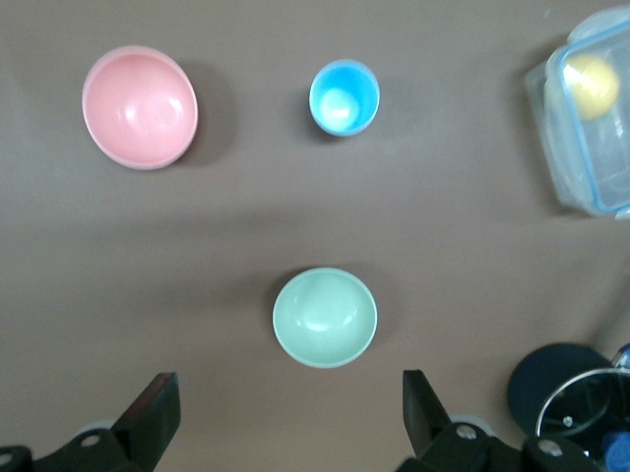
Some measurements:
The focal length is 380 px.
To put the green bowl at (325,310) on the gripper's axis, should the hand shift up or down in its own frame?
down
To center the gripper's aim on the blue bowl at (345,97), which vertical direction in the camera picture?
up
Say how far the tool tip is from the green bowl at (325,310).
38.2 cm
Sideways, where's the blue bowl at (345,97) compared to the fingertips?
4.9 cm right
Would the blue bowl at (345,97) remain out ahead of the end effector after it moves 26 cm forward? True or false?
true
